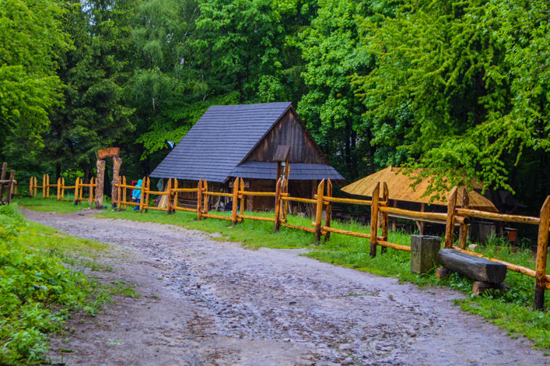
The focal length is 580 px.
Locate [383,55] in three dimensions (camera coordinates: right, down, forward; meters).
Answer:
(3.98, -4.68, 20.86)

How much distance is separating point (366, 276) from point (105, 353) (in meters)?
5.92

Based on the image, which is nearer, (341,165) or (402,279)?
(402,279)

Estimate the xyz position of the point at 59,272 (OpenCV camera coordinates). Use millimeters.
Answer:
(-2606, 1074, 7122)

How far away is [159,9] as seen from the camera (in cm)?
3375

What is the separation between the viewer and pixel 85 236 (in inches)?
594

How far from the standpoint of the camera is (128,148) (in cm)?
3907

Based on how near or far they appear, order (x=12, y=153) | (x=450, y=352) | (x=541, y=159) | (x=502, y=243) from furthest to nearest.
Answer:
(x=12, y=153) > (x=541, y=159) > (x=502, y=243) > (x=450, y=352)

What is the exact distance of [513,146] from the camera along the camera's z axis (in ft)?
57.8

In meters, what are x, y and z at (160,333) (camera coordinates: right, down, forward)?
(-1.21, 1.59, 6.22)

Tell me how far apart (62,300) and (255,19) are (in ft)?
98.4

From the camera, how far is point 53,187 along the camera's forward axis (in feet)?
112

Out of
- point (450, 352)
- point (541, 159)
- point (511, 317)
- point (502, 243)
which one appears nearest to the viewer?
point (450, 352)

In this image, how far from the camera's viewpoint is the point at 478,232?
2058 cm

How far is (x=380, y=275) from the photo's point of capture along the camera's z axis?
34.4ft

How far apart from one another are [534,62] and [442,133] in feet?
30.6

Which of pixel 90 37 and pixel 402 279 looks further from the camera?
pixel 90 37

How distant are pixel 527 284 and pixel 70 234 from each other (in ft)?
35.3

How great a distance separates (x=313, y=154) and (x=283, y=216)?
1244cm

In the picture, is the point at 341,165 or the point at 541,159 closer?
the point at 541,159

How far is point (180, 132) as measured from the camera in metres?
35.9

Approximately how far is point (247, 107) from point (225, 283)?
1972cm

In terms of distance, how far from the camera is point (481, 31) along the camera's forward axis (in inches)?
699
